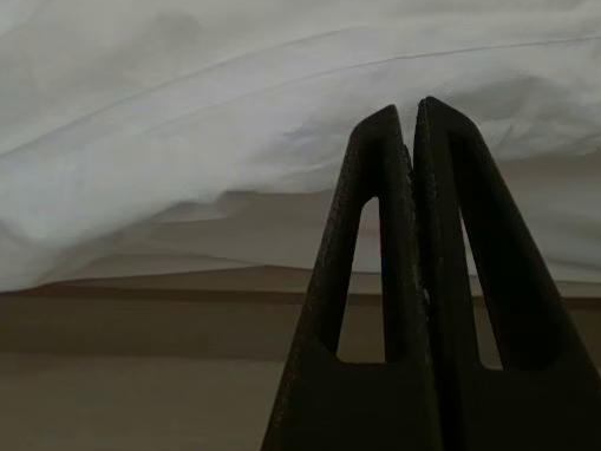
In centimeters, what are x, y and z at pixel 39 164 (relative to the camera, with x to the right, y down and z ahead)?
(-10.3, -2.5, 30.8)

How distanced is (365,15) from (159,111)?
3.27 inches

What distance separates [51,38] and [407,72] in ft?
0.468

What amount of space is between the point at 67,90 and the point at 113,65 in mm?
24

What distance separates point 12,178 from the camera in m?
0.313

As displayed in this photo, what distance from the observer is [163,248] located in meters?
0.440

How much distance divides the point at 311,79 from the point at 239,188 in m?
0.046

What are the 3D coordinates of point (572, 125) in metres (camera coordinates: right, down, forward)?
(0.109, -0.040, 0.301)

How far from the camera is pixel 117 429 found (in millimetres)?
904

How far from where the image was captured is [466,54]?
27.4 cm

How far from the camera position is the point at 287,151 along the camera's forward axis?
0.270 meters

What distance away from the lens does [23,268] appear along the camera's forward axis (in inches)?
13.09

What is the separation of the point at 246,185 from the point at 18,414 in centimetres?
75.7

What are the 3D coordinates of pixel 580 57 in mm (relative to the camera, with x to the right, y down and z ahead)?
(109, -66, 292)

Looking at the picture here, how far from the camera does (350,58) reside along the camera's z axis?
26.8cm

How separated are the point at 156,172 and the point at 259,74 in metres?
0.052

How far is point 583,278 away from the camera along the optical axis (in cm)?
51.4

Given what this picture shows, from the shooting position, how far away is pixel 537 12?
0.934 feet
